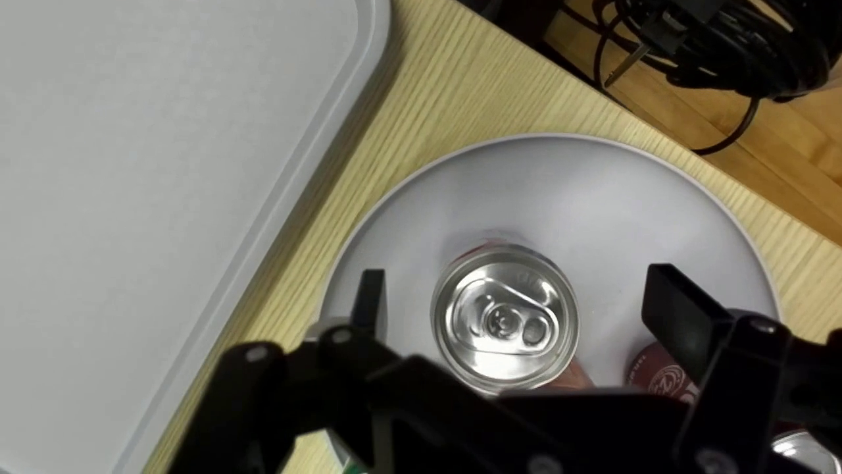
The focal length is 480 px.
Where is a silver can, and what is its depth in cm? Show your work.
Pixel: (504, 313)
Opposite edges: (432, 325), (575, 302)
Apparent size = sqrt((575 - 432)^2 + (325 - 302)^2) = 145 px
True size: about 5.4 cm
Distance = focal length * true size / apparent size = 480 * 5.4 / 145 = 17.9 cm
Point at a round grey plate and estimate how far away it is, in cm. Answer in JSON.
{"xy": [612, 212], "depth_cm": 27.3}
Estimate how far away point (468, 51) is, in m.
0.272
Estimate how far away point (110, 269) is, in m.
0.293
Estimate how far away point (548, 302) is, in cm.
17.8
